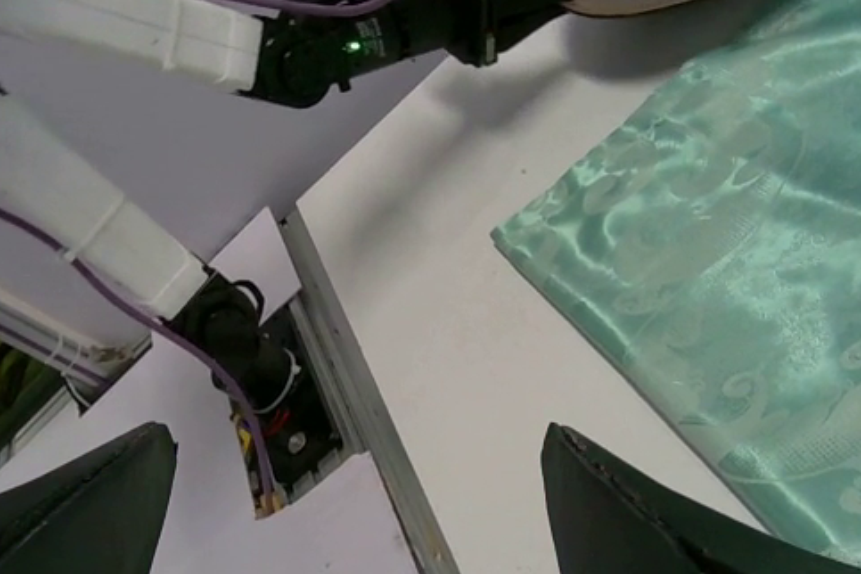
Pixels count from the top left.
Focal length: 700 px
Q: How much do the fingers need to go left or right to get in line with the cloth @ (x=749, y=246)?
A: Roughly 0.231 m to the right.
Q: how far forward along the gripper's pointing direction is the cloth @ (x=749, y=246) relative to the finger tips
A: About 0.249 m along the axis.
